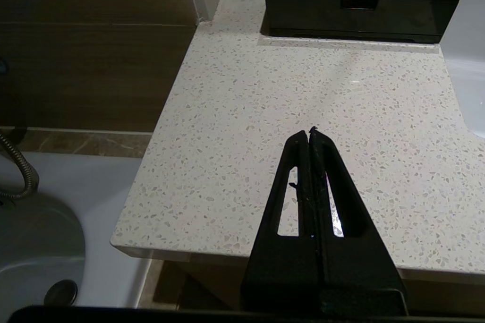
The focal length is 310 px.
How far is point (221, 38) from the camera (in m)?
0.395
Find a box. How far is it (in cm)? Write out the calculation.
Position in the image: (361, 11)
Edges: (265, 13), (453, 13)
Apparent size = 453 − 265 = 188 px
Real size ≈ 21.5 cm
Depth = focal length × real size / apparent size = 310 × 21.5 / 188 = 35.5 cm
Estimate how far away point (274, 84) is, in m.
0.346
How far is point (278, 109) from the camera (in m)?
0.325
